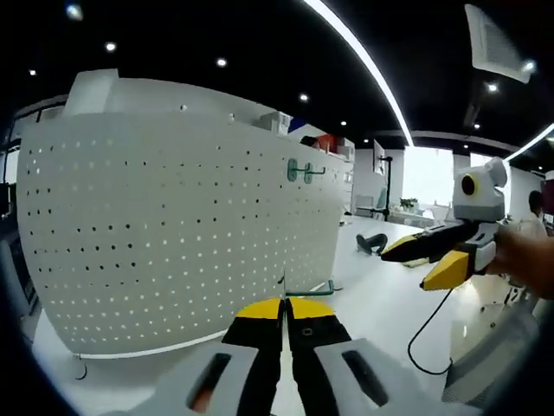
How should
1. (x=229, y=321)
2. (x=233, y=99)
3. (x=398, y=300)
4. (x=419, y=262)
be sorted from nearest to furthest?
(x=229, y=321) < (x=398, y=300) < (x=419, y=262) < (x=233, y=99)

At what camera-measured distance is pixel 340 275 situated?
0.59m

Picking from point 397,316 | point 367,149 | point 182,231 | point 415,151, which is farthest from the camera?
point 367,149

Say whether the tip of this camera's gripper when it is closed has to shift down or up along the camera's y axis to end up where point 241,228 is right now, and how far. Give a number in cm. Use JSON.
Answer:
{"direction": "up", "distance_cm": 2.5}

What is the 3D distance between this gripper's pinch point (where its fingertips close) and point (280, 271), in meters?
0.26

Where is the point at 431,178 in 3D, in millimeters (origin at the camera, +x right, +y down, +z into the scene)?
(4571, -1045, 4116)

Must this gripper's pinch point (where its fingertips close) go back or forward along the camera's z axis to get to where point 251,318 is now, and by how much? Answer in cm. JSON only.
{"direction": "back", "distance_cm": 4.7}

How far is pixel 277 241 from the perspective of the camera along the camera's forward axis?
0.35 meters

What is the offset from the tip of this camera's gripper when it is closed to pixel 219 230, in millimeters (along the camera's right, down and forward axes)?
(-90, -23, 138)

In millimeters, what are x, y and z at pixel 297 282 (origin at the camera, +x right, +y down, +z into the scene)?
(38, 168, 420)

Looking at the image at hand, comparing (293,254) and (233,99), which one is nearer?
(293,254)

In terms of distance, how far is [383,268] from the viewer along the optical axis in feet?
2.06

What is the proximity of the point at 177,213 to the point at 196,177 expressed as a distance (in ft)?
0.18

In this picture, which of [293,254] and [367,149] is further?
[367,149]

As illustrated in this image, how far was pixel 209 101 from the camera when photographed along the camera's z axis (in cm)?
237.3

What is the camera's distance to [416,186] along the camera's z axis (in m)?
4.49

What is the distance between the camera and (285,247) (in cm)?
36.8

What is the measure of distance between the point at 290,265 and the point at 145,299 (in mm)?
295

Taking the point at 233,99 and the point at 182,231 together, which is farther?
the point at 233,99

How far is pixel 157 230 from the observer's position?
0.647ft

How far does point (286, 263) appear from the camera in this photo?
1.247ft

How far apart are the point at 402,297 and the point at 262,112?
11.679 ft

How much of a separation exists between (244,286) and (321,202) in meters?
0.26

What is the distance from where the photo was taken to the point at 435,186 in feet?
13.21

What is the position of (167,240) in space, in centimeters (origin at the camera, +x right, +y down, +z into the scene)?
(-15.2, 3.7, 20.9)

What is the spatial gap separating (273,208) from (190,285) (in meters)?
0.20

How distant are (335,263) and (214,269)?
53.6 cm
